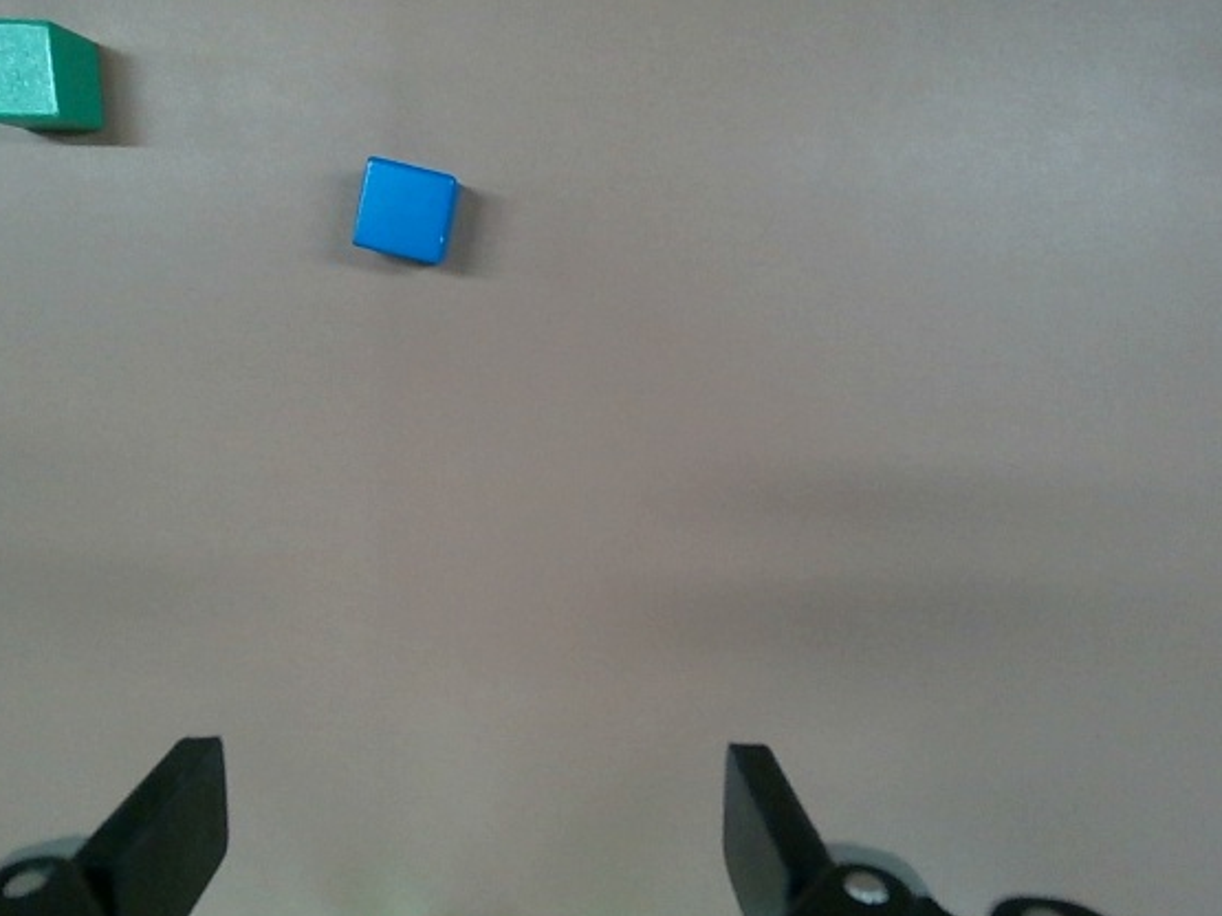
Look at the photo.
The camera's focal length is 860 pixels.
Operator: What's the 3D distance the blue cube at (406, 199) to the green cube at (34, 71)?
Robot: approximately 8.3 inches
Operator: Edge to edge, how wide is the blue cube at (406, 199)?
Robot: approximately 2.1 inches
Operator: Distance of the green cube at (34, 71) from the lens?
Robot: approximately 18.0 inches
